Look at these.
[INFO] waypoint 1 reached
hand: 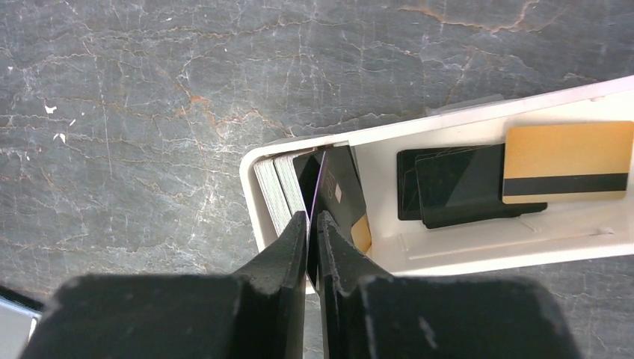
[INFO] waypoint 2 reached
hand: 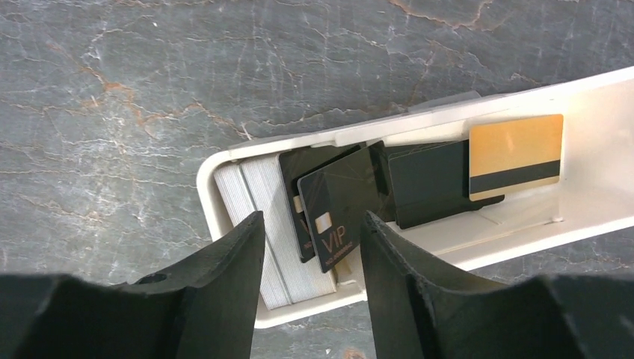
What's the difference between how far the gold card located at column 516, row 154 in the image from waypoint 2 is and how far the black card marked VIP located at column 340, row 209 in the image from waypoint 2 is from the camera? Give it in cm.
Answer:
5.5 cm
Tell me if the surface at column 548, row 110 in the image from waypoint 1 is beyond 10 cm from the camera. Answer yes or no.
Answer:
yes
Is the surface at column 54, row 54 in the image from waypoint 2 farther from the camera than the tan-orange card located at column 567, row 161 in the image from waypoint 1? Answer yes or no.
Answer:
no
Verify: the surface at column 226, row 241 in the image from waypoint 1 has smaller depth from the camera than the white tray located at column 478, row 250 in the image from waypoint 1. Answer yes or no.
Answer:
no
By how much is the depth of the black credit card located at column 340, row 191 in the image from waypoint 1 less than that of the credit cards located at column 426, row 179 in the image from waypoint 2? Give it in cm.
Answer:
4.8 cm
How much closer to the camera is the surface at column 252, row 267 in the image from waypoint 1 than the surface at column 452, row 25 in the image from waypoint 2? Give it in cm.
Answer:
13.8 cm
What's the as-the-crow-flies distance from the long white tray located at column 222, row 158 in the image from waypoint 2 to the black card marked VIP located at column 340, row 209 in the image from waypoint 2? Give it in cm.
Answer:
7.1 cm
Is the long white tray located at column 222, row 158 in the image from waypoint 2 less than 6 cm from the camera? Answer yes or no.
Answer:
no
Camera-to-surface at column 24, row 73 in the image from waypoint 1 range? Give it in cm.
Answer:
27.3 cm
